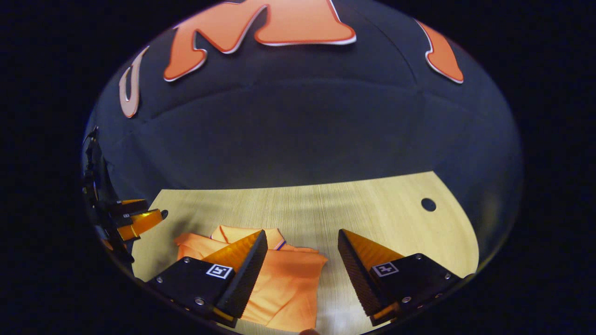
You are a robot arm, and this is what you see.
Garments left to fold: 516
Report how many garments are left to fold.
516 garments

I'm trying to tell which is farther from the camera, point (x=287, y=91) or point (x=359, y=199).
Measured from the camera, the farther of point (x=287, y=91) and point (x=359, y=199) is point (x=359, y=199).

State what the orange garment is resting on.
The orange garment is resting on a light wood-grain tabletop.

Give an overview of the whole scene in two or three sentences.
A fisheye camera looks past two black and orange gripper jaws toward a light wooden table with an orange garment lying on it. Another black and orange gripper is visible at the left. Behind the table hangs a dark backdrop with large, mostly orange letters.

In this picture, how far from the camera is point (x=232, y=211)?
From the lens, point (x=232, y=211) is about 34.1 centimeters away.

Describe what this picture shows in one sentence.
A wide-angle view shows a gripper's two jaws over an orange garment on a wooden table, with a dark backdrop bearing large orange letters behind it.

From this vantage point, how far off is the shirt @ (x=288, y=279)?
From the lens, the shirt @ (x=288, y=279) is about 18.6 centimeters away.

I need to know: is point (x=235, y=248) nearer the camera than point (x=330, y=111) is?
Yes.

